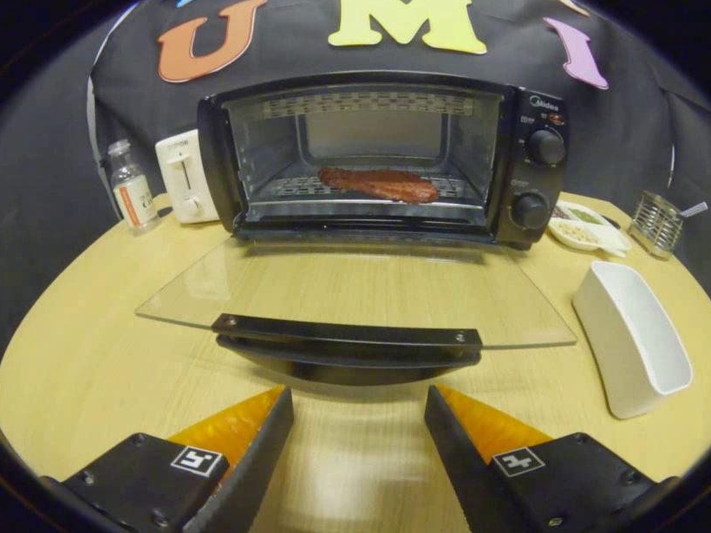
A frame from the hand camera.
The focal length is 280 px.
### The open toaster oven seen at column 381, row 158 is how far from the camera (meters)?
0.404 meters

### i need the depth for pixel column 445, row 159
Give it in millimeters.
384 millimeters

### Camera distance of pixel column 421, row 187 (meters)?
0.263 meters

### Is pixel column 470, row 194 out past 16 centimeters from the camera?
yes

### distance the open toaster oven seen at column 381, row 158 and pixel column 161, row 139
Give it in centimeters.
58.4 centimeters

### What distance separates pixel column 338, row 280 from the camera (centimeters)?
23.9 centimeters

